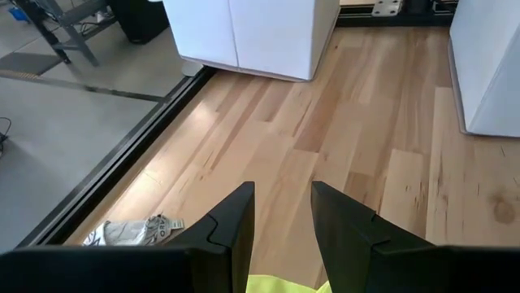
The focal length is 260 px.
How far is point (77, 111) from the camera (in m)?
2.420
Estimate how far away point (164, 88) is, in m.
2.393
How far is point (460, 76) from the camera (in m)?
0.381
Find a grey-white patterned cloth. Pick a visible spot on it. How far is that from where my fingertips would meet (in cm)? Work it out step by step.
Where the fingertips would meet: pixel (286, 194), depth: about 11.0 cm
Grey-white patterned cloth: pixel (147, 232), depth: about 30.8 cm
Ahead = object depth - fingertip depth = 30.8 - 11.0 = 19.8 cm
Right of the fingertips: about -14.5 cm
Down from the fingertips: about 7.9 cm
Total distance = sqrt(ahead^2 + right^2 + down^2) = sqrt(19.8^2 + (-14.5)^2 + 7.9^2) = 25.8 cm
